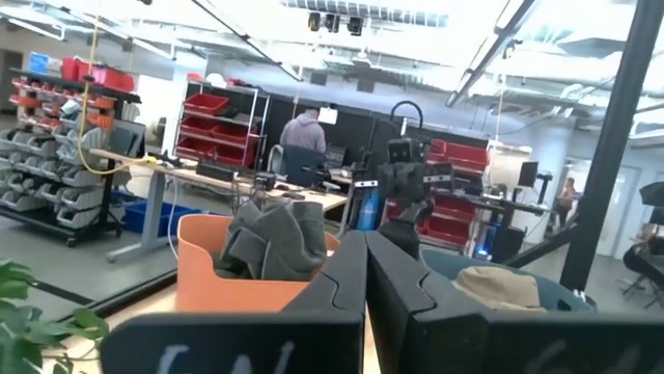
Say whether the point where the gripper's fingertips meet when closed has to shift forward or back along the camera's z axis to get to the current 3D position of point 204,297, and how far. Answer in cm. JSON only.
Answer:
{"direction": "forward", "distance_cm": 36.2}

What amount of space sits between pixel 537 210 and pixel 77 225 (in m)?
4.721

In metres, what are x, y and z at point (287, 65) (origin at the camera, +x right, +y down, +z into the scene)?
(-0.722, -1.909, 5.160)

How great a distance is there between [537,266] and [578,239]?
99 mm

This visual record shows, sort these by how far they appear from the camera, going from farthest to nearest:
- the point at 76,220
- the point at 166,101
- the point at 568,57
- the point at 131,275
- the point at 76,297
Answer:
the point at 166,101 > the point at 568,57 > the point at 76,220 > the point at 131,275 > the point at 76,297

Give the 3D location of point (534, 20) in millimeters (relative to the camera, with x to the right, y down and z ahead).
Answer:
(2018, -1712, 3352)

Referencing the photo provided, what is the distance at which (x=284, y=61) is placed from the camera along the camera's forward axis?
5.132m

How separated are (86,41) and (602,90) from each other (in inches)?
283.17

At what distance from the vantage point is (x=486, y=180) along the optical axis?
4.354 m

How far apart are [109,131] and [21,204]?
105.4 centimetres

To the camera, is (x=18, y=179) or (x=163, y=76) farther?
(x=163, y=76)

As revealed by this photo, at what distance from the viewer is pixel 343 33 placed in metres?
4.138

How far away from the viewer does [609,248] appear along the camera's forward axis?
4.280m

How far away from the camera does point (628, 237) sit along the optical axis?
163.65 inches

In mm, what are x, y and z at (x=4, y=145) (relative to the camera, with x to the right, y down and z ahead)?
(-2882, -385, 2905)

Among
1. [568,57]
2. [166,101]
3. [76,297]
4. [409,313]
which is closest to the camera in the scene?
[409,313]

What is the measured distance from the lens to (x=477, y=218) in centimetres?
415.9

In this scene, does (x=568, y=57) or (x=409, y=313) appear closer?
(x=409, y=313)

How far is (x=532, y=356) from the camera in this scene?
0.036 meters

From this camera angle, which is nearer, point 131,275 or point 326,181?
point 131,275

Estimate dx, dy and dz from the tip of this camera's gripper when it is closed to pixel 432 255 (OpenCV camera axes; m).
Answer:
(0.189, 0.113, 0.575)

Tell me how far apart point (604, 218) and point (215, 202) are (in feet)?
12.452

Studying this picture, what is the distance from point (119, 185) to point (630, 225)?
588.8cm

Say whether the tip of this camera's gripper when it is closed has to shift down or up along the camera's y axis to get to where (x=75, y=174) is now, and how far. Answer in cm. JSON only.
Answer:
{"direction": "up", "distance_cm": 15.3}

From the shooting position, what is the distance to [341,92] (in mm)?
5117

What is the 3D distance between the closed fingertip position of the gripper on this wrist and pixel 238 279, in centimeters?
41.4

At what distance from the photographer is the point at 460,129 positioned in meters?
4.934
